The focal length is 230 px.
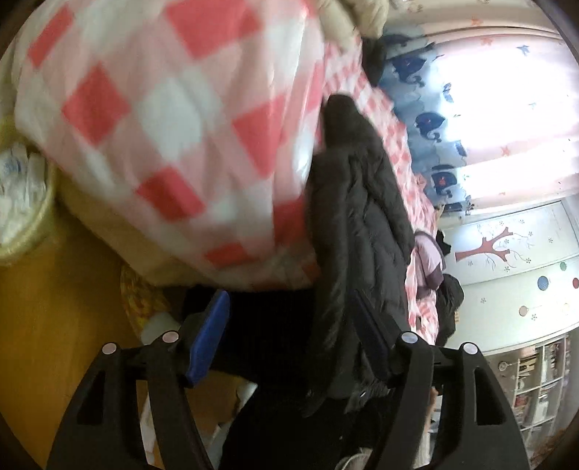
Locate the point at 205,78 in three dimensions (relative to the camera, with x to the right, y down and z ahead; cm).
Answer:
(-5.9, -11.0, 12.3)

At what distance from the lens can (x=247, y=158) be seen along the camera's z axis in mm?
172

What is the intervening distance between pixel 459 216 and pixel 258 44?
2.263m

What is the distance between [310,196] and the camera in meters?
0.251

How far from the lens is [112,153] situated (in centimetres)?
13.5

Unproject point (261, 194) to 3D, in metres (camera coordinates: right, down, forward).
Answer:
(-0.025, -0.035, 0.196)

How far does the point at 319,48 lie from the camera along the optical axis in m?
0.181

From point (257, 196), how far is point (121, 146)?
0.422 ft

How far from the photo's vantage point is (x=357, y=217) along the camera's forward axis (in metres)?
0.276

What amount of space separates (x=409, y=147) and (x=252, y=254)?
155.1cm

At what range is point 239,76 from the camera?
13.1 centimetres

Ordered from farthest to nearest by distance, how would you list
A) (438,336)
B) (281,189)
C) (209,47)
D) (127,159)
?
1. (438,336)
2. (281,189)
3. (127,159)
4. (209,47)

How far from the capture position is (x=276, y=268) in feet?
0.964

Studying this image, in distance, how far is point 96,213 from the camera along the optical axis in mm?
283

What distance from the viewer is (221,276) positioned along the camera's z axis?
0.312 meters

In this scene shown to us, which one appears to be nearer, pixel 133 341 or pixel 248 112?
pixel 248 112

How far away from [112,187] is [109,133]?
0.185ft

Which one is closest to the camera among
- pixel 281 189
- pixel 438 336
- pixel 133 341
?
pixel 281 189

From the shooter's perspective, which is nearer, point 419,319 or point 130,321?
point 130,321

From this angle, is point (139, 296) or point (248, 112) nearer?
point (248, 112)

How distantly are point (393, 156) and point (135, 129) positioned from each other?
115.3 centimetres

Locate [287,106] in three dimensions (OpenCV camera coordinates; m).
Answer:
(-0.002, -0.112, 0.175)

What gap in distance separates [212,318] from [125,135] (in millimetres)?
151
